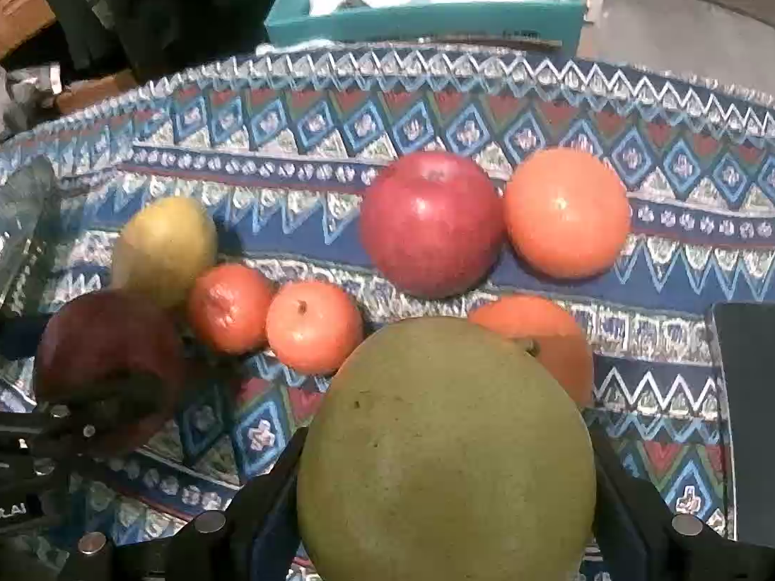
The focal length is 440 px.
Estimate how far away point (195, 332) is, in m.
0.190
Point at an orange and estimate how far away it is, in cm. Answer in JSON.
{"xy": [567, 209], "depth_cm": 19.0}
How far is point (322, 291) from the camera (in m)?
0.190
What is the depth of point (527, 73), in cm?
25.5
